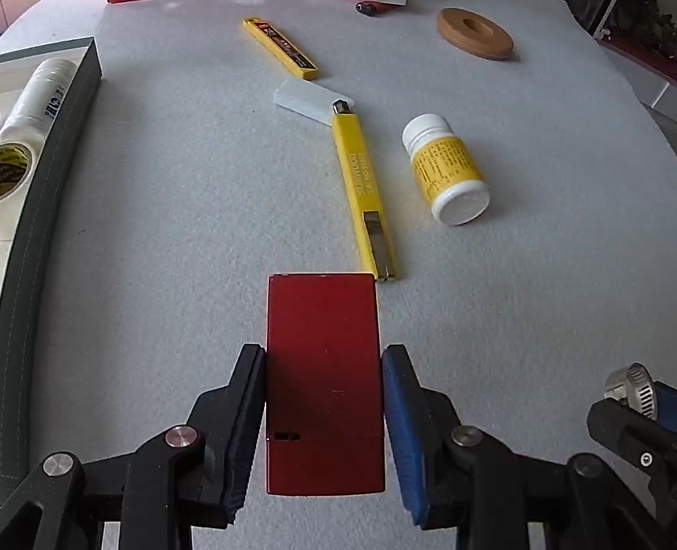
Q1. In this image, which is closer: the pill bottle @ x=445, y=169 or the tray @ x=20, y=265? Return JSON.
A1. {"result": "tray"}

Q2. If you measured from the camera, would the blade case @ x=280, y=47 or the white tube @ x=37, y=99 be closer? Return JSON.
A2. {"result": "white tube"}

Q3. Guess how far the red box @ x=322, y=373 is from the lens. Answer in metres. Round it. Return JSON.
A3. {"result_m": 0.12}

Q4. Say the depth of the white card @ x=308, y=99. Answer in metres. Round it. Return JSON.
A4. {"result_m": 0.25}

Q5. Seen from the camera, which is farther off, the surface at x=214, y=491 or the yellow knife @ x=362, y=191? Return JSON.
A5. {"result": "yellow knife @ x=362, y=191"}

